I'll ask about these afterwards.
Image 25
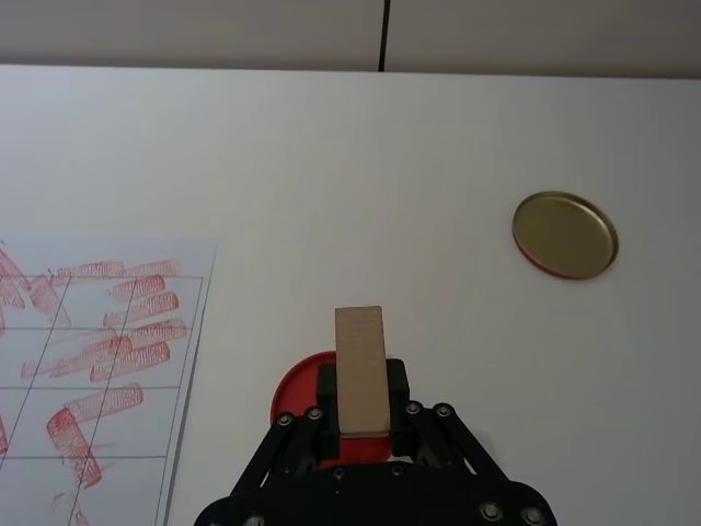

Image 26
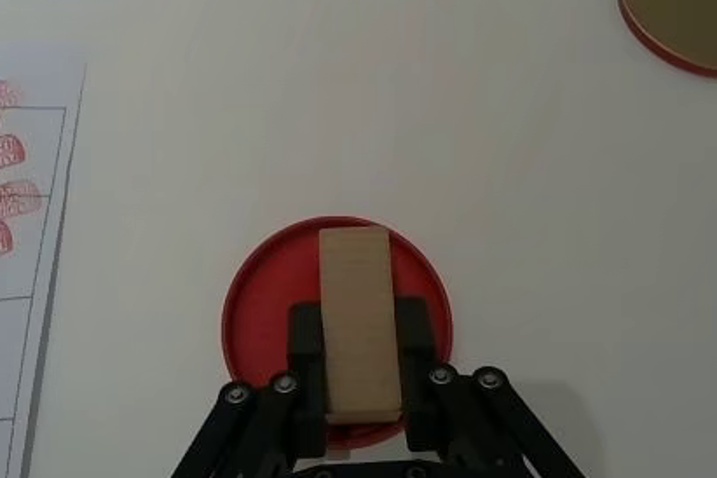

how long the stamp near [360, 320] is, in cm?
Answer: Somewhere around 4.5 cm.
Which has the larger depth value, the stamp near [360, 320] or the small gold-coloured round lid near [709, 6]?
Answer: the small gold-coloured round lid
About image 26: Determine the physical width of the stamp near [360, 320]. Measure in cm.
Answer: Close to 1.7 cm.
